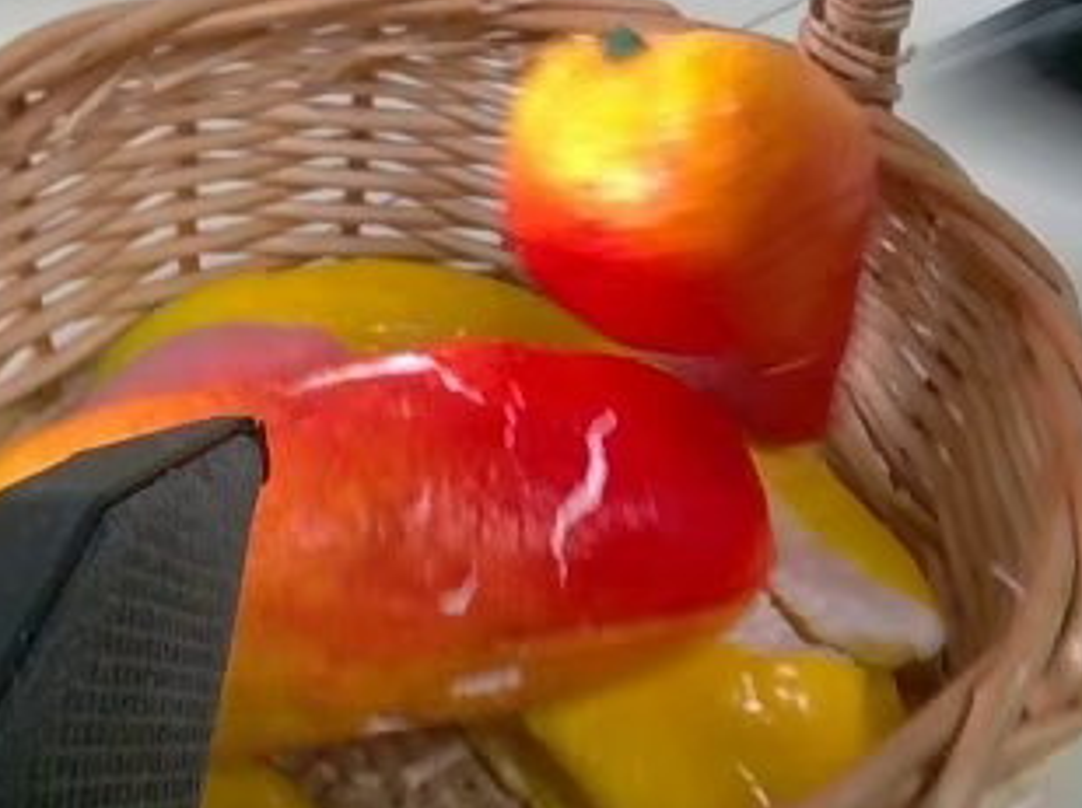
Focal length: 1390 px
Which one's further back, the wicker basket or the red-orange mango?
the wicker basket

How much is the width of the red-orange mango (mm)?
51 mm

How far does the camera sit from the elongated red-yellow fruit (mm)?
168 mm

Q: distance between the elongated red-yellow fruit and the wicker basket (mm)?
93 mm

